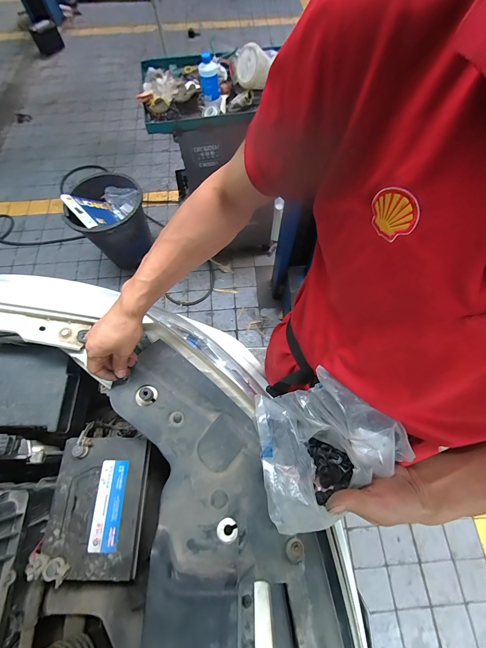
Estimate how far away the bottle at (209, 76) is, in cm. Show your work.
Edge pixels: (205, 51), (212, 101)
Real size ≈ 17.8 cm
Size in the image = √((212 − 205)² + (101 − 51)²) = 50 px
Focal length ≈ 270 px
Depth = focal length × real size ÷ size in the image = 270 × 17.8 ÷ 50 = 96.1 cm
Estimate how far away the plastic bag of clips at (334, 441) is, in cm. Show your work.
Edge pixels: (267, 505), (407, 435)
Real size ≈ 19.4 cm
Size in the image = √((407 − 267)² + (505 − 435)²) = 157 px
Depth = focal length × real size ÷ size in the image = 270 × 19.4 ÷ 157 = 33.4 cm
